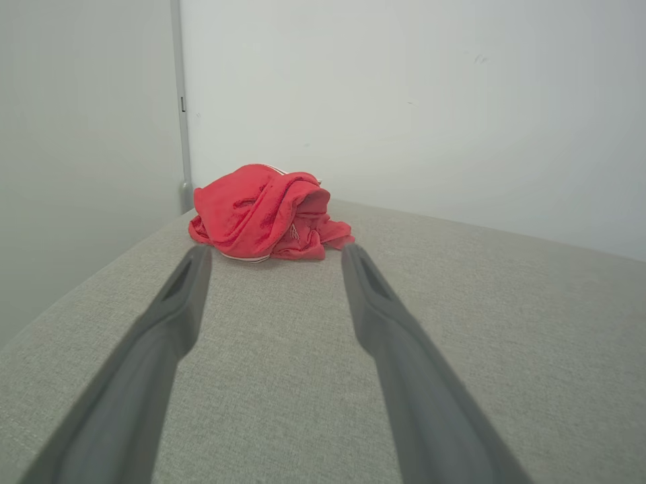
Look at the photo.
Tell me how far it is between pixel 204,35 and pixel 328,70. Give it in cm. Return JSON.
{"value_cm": 30.9}
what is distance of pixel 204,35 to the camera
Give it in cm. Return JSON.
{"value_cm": 72.2}
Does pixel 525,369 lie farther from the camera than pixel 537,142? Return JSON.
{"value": false}
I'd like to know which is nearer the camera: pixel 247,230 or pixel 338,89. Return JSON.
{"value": "pixel 247,230"}
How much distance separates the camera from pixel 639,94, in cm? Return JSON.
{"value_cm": 58.9}
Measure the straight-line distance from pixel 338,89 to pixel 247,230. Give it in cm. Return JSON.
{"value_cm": 49.5}
